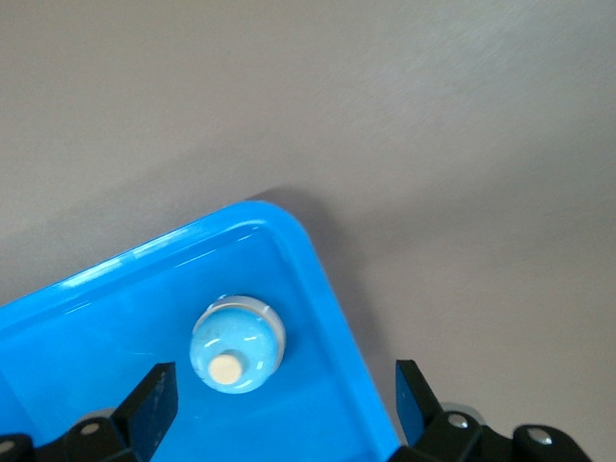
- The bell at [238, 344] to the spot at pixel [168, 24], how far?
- Approx. 20.6 cm.
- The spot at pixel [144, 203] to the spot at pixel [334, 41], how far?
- Approx. 16.5 cm.
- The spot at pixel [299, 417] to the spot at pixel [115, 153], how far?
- Approx. 23.1 cm.
